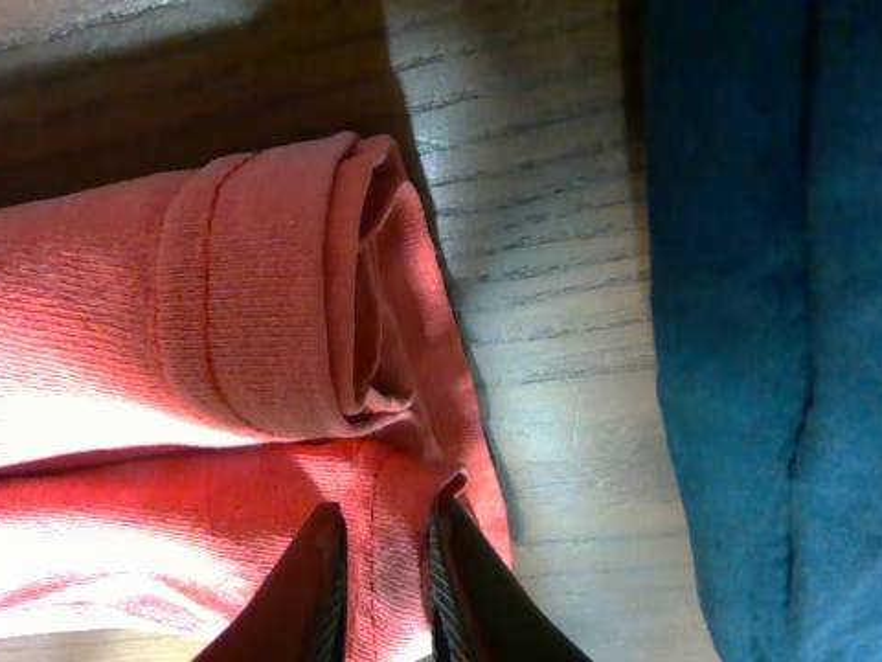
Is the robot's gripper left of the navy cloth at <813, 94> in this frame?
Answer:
Yes
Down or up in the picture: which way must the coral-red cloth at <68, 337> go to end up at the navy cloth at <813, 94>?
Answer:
up
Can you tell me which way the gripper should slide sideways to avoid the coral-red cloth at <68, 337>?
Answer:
right
